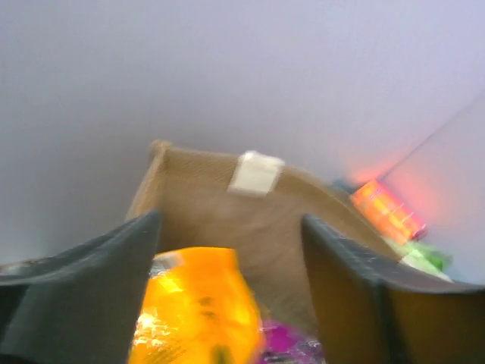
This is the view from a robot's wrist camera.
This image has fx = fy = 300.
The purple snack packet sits 23 cm from the gripper's fingertips.
